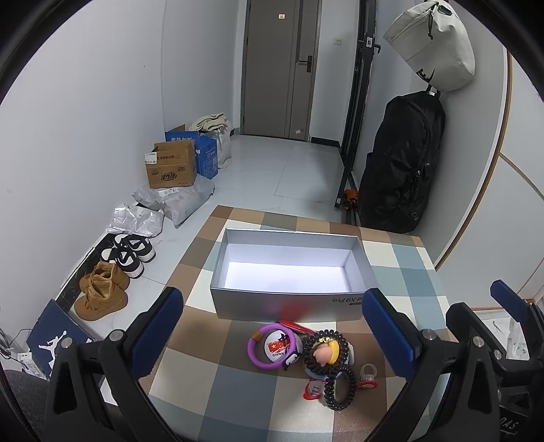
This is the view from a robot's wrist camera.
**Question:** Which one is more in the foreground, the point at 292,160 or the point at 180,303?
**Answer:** the point at 180,303

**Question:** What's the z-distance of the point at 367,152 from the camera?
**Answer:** about 1129 mm

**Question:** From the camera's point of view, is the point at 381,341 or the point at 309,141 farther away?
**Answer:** the point at 309,141

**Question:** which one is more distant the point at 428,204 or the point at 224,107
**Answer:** the point at 224,107

